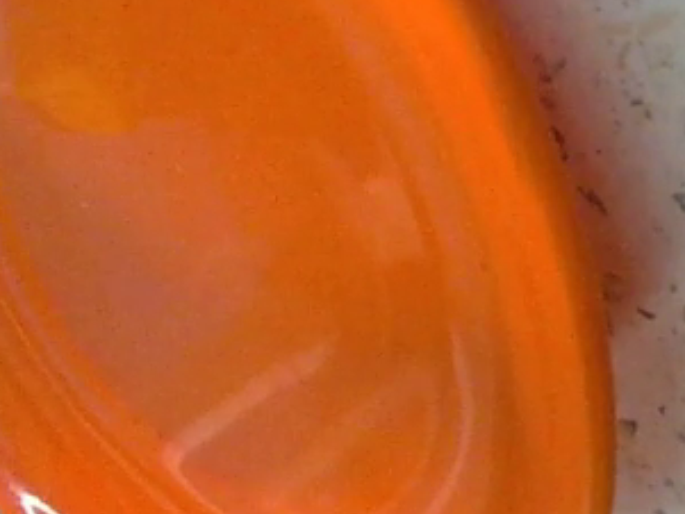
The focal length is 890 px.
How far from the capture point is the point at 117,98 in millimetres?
124

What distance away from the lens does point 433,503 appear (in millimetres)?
113

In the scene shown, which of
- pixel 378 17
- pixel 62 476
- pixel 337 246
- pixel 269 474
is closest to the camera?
pixel 378 17

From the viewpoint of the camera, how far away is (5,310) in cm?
16.9

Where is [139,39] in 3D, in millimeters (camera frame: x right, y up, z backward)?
(-24, 27, -115)

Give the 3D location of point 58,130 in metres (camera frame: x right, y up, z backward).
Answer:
(-0.040, 0.018, -0.137)

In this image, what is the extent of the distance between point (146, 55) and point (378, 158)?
0.04 m

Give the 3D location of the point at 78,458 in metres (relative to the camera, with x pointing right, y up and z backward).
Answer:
(-0.047, -0.036, -0.170)

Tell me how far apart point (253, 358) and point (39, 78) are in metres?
0.05

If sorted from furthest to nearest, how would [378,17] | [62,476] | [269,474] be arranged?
[62,476]
[269,474]
[378,17]

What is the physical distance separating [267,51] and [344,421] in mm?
50

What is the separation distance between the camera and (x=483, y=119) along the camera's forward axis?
7.9 centimetres

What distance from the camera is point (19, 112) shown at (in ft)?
0.47

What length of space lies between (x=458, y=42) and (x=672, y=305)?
3.4cm

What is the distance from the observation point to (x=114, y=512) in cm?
16.7

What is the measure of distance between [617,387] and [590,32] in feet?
0.13

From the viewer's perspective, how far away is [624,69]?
8.1cm

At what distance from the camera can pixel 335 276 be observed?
110 mm

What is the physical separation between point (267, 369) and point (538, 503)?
0.05 m

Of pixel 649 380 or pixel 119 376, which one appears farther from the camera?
pixel 119 376

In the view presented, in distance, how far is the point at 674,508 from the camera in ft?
0.32

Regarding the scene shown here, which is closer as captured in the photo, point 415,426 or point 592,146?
point 592,146

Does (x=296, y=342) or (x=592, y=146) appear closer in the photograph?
(x=592, y=146)
